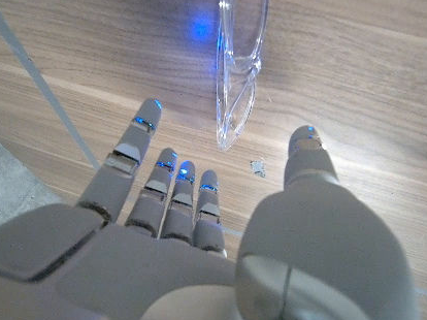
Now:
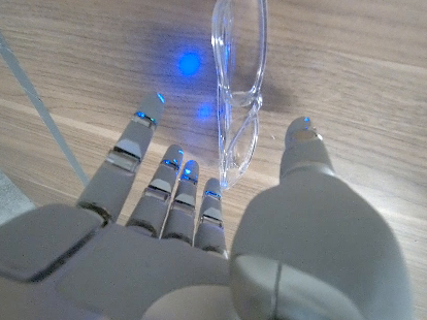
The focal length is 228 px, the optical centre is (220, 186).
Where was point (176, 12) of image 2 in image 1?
out of view
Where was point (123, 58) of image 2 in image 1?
[120, 17]
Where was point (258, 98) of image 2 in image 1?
[257, 63]
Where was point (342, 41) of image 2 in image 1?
[340, 7]
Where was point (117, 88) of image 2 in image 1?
[113, 49]
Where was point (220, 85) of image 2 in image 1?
[221, 49]
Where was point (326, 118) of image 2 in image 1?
[320, 81]
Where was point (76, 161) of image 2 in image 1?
[72, 124]
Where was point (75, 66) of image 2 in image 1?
[68, 25]
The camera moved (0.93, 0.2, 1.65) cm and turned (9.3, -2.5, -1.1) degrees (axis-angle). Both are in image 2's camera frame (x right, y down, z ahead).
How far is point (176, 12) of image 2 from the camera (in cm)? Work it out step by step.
In image 1: out of view, so can't triangulate
Depth ≈ 14.5 cm
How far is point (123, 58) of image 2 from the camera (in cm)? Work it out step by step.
In image 1: (120, 17)
Lens distortion: small, but non-square pixels can throw off triangulation
Depth ≈ 18.1 cm
